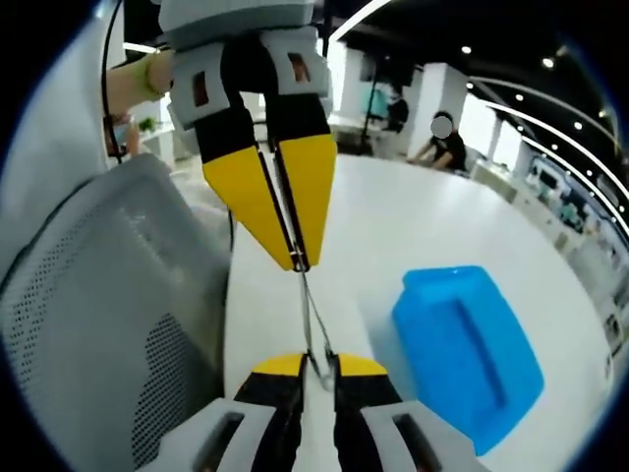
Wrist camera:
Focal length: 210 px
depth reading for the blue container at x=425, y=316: 14.0cm
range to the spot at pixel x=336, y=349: 16.5cm
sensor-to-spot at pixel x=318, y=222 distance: 7.2cm
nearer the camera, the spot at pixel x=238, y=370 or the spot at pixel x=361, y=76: the spot at pixel x=238, y=370
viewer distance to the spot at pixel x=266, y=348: 15.9cm
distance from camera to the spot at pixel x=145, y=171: 13.5cm
